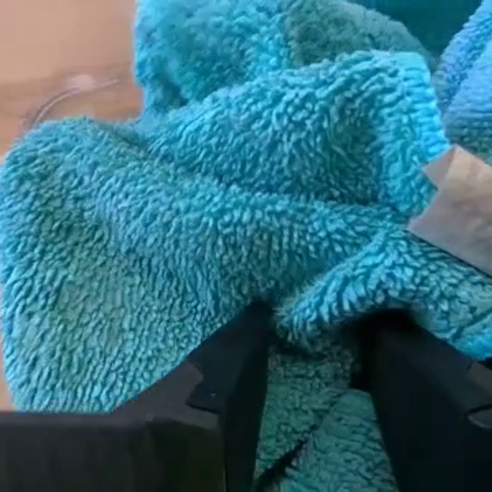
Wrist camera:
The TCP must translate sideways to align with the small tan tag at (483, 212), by 3 centimeters right.
